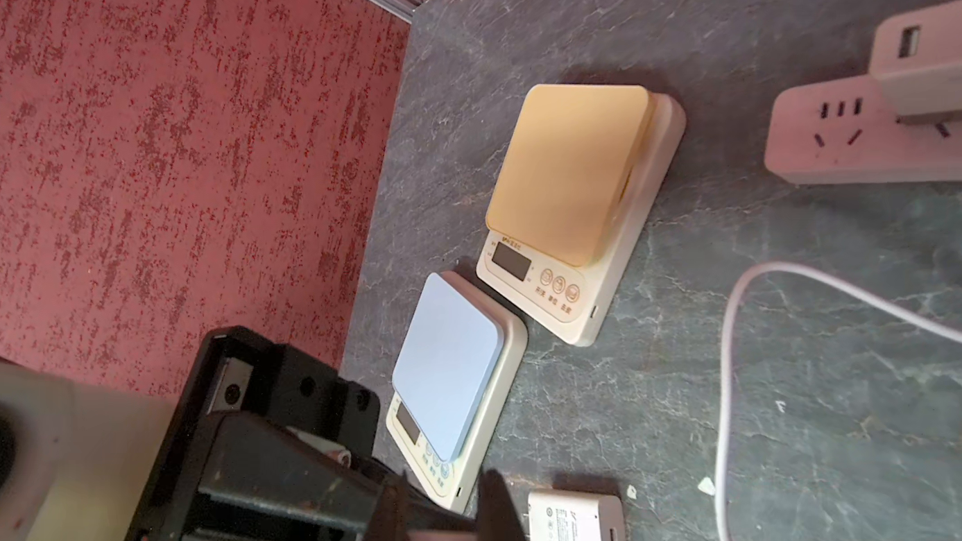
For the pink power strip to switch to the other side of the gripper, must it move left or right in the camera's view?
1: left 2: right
1

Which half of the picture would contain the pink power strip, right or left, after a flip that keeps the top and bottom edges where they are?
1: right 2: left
2

